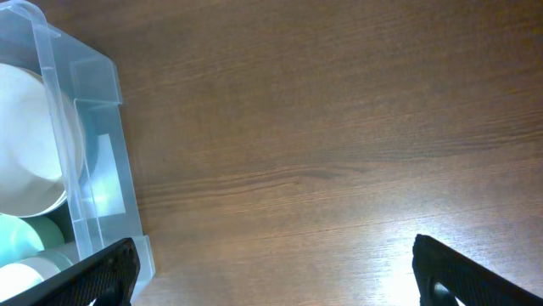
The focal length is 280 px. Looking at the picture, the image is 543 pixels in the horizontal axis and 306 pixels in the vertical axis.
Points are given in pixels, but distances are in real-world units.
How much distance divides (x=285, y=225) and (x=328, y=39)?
0.268 m

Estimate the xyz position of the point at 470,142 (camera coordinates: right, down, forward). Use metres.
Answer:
(0.268, -0.013, 0.362)

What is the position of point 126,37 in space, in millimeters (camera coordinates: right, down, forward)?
(-215, -173, 413)

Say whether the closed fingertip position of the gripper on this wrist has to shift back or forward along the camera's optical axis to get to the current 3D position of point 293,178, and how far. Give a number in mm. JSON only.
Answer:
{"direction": "forward", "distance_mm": 298}

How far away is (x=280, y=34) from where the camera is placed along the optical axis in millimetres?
385

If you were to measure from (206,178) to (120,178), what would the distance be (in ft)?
0.443

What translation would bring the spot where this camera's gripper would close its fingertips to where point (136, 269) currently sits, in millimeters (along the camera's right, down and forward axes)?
(-46, 6, 0)

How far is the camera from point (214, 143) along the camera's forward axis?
1.326 ft

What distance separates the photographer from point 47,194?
397 millimetres

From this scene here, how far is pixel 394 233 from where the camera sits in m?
0.380

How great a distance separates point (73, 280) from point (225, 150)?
33.9cm

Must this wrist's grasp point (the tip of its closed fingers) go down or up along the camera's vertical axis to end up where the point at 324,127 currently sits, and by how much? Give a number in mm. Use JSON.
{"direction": "up", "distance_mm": 68}

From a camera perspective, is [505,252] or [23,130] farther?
[23,130]

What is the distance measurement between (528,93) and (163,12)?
51.0 cm

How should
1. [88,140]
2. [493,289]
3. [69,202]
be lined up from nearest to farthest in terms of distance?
[493,289]
[69,202]
[88,140]

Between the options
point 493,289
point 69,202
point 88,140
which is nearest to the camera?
point 493,289

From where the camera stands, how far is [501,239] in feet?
1.194

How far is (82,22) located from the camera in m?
0.421

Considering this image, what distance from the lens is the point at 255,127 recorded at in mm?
396

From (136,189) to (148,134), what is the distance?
0.288ft

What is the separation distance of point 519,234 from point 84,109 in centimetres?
58.1

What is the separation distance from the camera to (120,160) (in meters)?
0.419

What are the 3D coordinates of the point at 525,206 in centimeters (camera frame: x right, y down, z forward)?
(33.7, 7.1, 35.8)

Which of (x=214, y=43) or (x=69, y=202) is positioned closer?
(x=69, y=202)

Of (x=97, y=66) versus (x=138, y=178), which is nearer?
(x=97, y=66)

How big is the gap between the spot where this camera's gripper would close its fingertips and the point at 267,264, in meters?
0.335

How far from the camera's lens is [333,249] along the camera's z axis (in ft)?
1.282
